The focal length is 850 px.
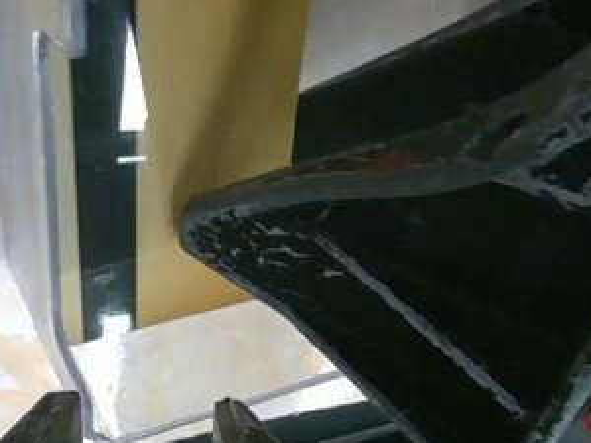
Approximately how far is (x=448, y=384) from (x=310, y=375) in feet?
0.451

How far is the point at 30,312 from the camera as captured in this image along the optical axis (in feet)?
0.691

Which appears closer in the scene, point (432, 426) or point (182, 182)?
point (432, 426)

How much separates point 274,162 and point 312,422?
146 millimetres

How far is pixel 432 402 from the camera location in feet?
0.501

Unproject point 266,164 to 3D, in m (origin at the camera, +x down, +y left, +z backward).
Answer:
(-0.012, 0.007, -0.183)

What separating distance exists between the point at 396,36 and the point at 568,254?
114 millimetres

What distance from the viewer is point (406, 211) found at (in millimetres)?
140

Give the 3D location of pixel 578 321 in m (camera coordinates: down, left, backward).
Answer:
(0.015, -0.040, -0.133)

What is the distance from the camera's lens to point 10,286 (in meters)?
0.206

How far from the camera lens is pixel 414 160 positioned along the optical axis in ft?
0.436

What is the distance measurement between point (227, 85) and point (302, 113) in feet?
0.079

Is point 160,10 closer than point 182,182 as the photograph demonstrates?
Yes

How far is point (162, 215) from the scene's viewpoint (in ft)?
0.575

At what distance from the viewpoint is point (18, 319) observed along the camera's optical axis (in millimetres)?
212

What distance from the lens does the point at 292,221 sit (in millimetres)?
155

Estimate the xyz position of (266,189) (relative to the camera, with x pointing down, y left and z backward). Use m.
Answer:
(-0.005, 0.006, -0.154)

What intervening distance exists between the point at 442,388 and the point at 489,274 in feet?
0.083

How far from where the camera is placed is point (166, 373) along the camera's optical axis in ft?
0.823
